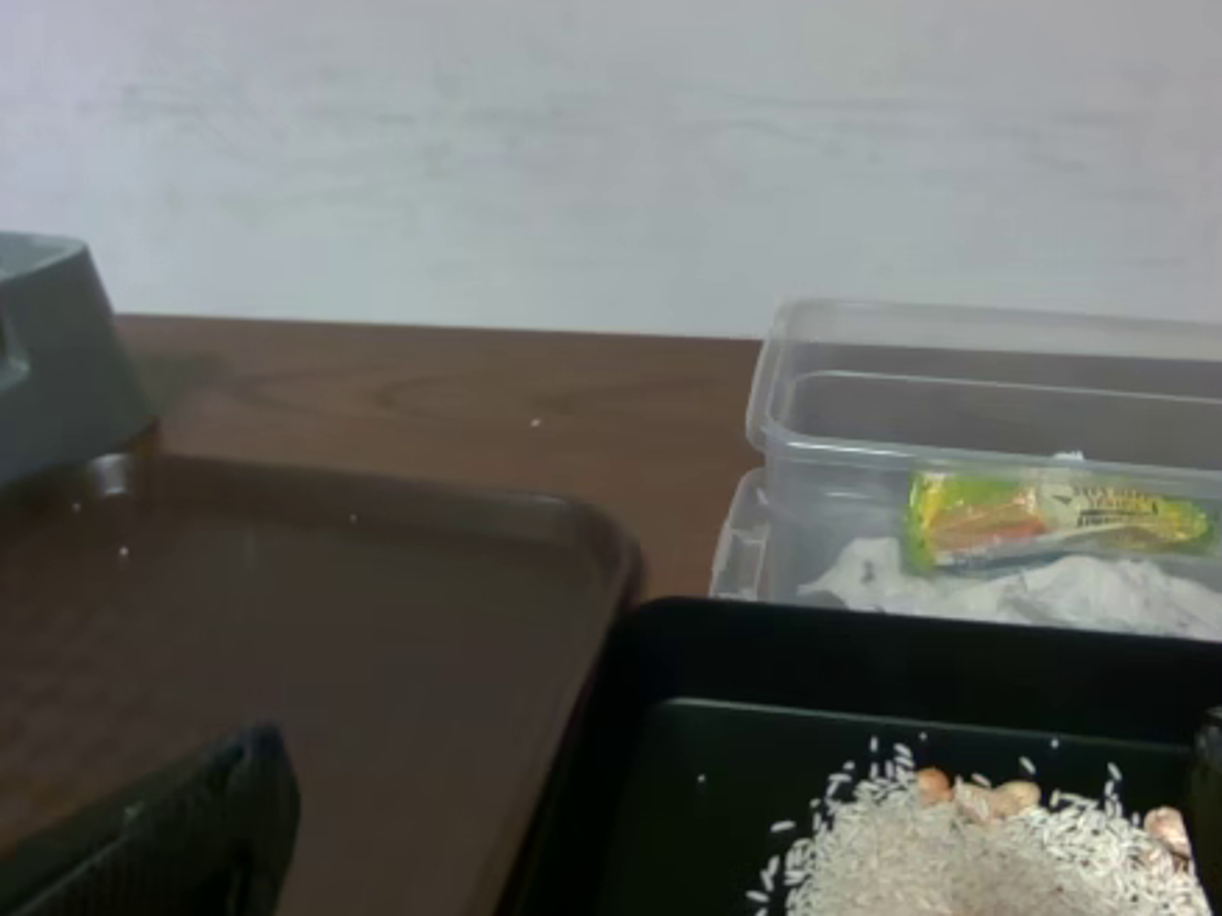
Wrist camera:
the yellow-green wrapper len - 127 millimetres
